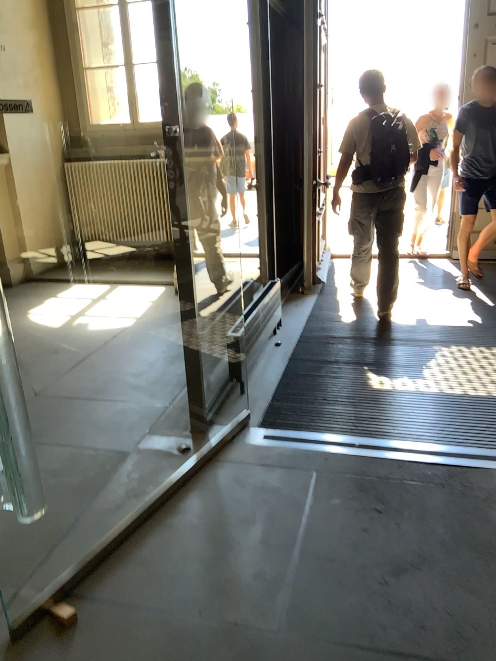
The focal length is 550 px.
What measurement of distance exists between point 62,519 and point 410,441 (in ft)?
5.21

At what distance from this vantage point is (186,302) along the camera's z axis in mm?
2570

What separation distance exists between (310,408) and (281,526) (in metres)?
0.98

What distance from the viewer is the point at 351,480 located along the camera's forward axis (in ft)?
7.75

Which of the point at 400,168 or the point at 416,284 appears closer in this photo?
the point at 400,168

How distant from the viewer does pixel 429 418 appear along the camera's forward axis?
9.31 ft

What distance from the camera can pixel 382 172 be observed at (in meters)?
3.97

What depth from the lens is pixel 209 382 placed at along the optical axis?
129 inches

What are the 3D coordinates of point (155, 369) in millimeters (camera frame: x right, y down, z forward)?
(-597, 299, 3605)

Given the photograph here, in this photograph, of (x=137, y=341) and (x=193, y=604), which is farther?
(x=137, y=341)

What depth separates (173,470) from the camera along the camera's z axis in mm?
2514

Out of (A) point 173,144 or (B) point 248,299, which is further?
(B) point 248,299

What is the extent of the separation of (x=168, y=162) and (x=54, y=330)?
2.34m

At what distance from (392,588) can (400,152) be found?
3.02 m

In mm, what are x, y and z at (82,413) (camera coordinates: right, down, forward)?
(-907, 497, 3066)

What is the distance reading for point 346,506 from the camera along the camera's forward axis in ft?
7.20

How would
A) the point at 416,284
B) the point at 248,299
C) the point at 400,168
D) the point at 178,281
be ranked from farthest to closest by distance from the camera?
the point at 416,284
the point at 400,168
the point at 248,299
the point at 178,281

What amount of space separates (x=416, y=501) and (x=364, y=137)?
2708 millimetres

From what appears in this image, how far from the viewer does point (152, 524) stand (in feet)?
7.01

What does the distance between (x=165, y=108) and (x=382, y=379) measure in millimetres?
1938

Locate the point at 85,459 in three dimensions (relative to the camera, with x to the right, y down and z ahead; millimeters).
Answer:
(-764, 645, 2623)

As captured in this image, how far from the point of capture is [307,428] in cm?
281

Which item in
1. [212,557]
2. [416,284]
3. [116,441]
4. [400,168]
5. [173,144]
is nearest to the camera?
[212,557]
